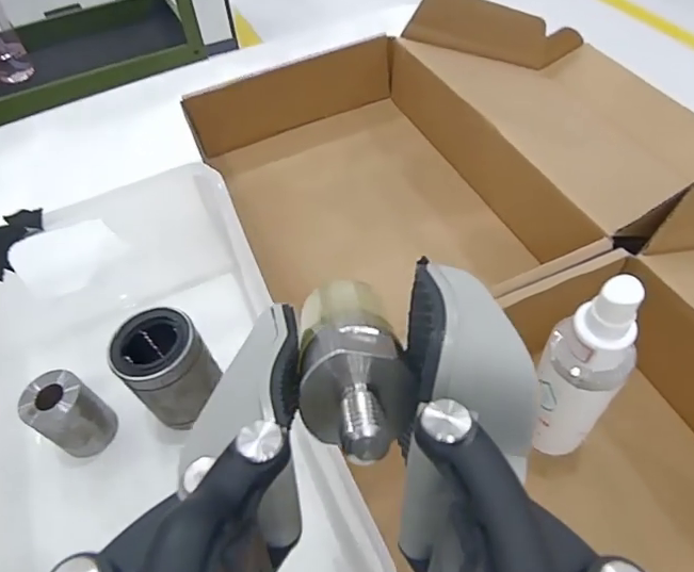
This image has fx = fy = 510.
Q1. Is the steel threaded fitting at (337,379) farther from the camera than the spot at (461,239), or is it the other way around?
(A) the steel threaded fitting at (337,379) (B) the spot at (461,239)
A1. B

Q2. For the spot at (679,368) and the spot at (249,127), which is farther from the camera?
(A) the spot at (249,127) (B) the spot at (679,368)
A2. A

Q3. What's the z-distance of the spot at (692,45) from the camera?
(A) 17.916 metres (B) 3.821 metres (C) 8.274 metres (D) 1.765 metres
A3. D

